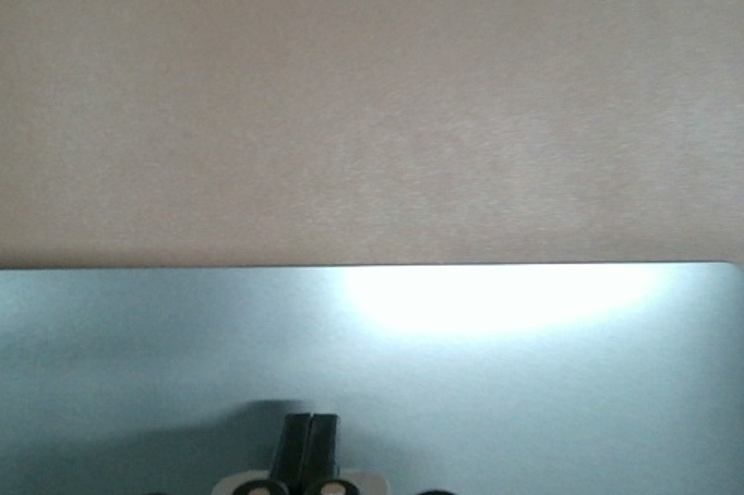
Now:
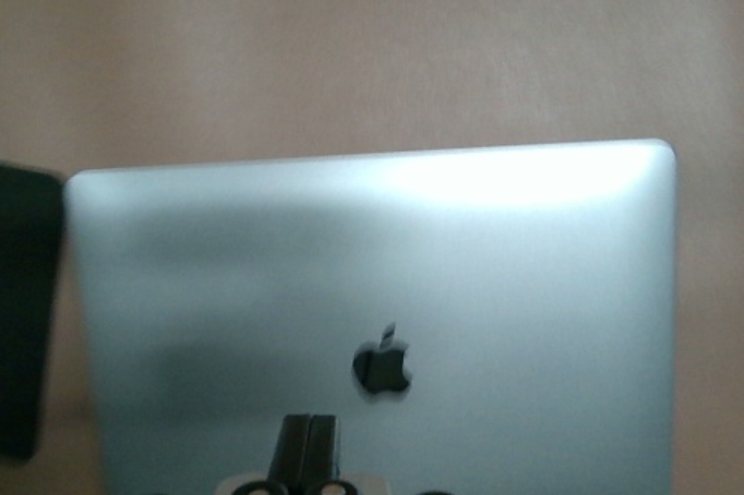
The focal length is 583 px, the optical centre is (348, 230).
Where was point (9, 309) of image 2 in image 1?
out of view
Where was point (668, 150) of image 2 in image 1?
[737, 273]
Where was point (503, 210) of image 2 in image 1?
[513, 351]
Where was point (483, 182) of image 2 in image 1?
[486, 308]
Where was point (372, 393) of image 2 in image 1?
out of view
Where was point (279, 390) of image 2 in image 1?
out of view
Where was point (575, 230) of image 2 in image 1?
[613, 382]
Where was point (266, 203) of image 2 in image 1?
[154, 328]
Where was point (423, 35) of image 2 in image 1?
[406, 92]
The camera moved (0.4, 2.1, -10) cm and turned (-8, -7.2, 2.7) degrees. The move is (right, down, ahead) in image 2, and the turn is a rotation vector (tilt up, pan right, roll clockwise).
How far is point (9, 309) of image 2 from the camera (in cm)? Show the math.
Match in image 1: out of view, so can't triangulate
Estimated depth: about 30.6 cm
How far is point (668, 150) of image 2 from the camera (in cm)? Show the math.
Match in image 1: (737, 273)
Lens distortion: small
With the camera's turn undone = (737, 273) rotated by (8, 7.2, -2.7) degrees = (854, 169)
Shift in x = 854 - 668 = 186 px
Pixels from centre = 854 - 348 = 506 px
Depth = (focal length * move right - pixels from centre * move ahead) / shift = (583 * 0.4 - 506 * (-10)) / 186 = (233.2 - (-5060)) / 186 = 5293.2 / 186 = 28.5 cm
